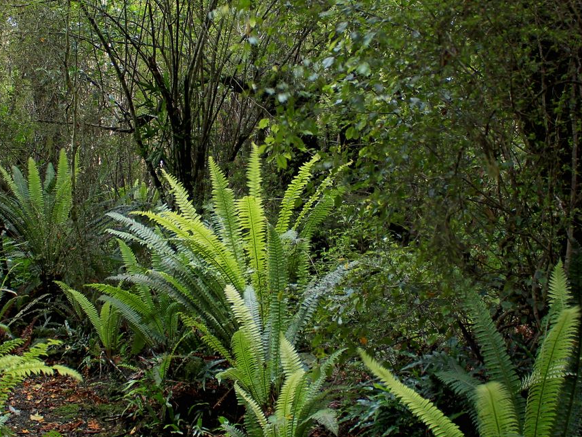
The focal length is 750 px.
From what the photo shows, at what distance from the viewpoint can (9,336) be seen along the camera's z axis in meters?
5.16

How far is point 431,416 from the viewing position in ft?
7.90

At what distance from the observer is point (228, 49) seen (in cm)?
573

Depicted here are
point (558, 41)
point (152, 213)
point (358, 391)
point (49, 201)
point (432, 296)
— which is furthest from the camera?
point (49, 201)

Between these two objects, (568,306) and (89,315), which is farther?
(89,315)

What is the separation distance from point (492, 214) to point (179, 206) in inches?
99.9

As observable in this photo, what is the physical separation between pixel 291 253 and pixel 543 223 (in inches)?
82.3

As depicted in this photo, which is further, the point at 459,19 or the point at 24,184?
the point at 24,184

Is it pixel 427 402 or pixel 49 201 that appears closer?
pixel 427 402

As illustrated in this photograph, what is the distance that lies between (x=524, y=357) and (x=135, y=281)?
2.52 metres

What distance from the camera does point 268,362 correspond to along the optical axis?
370 centimetres

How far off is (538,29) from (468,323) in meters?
1.29

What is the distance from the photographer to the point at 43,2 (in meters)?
6.85

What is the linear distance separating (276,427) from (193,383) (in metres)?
1.38

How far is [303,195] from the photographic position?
234 inches

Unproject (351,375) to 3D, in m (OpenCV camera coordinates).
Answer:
(0.29, 0.76, 3.71)

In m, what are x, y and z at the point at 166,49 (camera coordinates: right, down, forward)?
(-1.02, -1.38, 6.05)

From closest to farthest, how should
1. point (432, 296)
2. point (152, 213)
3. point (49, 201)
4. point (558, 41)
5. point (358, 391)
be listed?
point (558, 41) → point (432, 296) → point (358, 391) → point (152, 213) → point (49, 201)

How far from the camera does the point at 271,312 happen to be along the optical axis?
407 cm

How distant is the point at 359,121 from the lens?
8.95 feet

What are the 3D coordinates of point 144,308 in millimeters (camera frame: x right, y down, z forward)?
(-936, 571, 4740)

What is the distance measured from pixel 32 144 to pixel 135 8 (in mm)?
2317

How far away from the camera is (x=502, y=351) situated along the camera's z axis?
2.69 metres
